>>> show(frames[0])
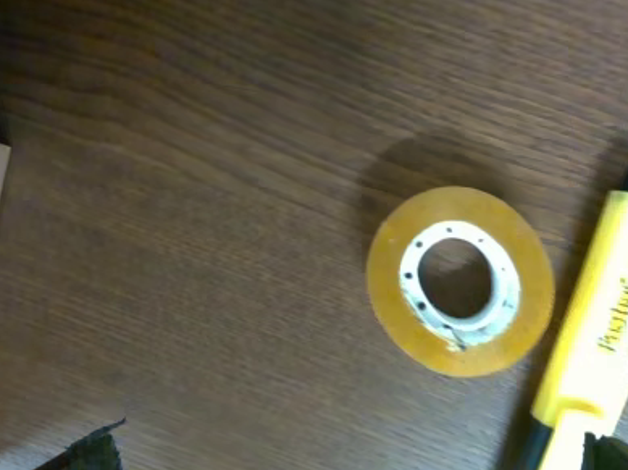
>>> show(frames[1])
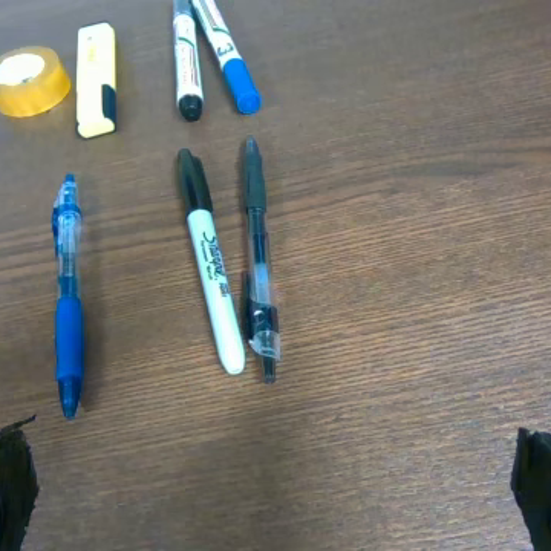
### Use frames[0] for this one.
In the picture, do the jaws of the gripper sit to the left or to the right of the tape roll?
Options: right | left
left

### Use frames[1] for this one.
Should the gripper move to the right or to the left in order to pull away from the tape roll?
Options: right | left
right

